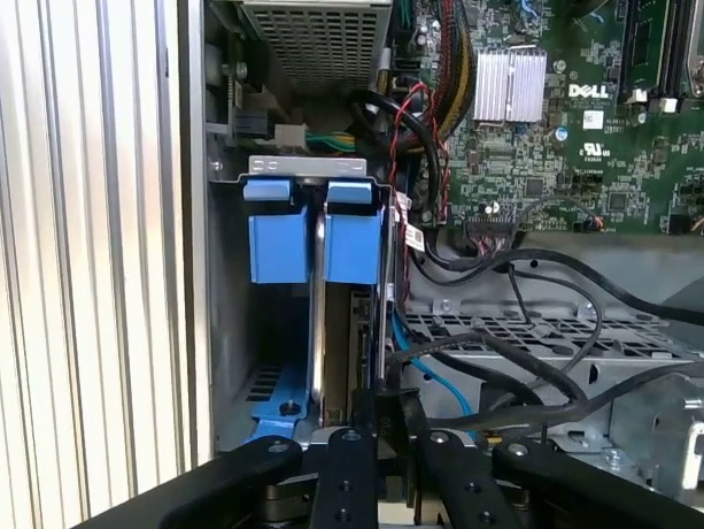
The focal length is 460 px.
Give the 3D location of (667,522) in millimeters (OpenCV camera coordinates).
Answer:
(51, 42, 73)

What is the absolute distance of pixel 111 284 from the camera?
12.87 inches

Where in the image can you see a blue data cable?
(453,389)

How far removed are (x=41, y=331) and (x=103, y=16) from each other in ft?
0.746

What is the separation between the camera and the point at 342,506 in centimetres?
7.6

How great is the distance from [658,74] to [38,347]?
452 millimetres

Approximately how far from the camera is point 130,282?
0.327 m

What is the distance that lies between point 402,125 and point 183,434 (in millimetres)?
276

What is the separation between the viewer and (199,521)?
0.081 m

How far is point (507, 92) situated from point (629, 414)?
20.1 centimetres

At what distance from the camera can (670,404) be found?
0.196 m

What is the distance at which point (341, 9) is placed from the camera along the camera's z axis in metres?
0.156

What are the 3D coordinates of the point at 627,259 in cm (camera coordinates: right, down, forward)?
(19.8, -0.4, 32.6)

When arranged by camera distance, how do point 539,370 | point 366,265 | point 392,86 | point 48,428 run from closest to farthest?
point 366,265 < point 539,370 < point 392,86 < point 48,428

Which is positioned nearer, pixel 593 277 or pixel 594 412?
pixel 594 412

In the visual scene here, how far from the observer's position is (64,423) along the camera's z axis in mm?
338

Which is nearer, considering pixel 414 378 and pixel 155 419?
pixel 414 378

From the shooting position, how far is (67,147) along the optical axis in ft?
1.033
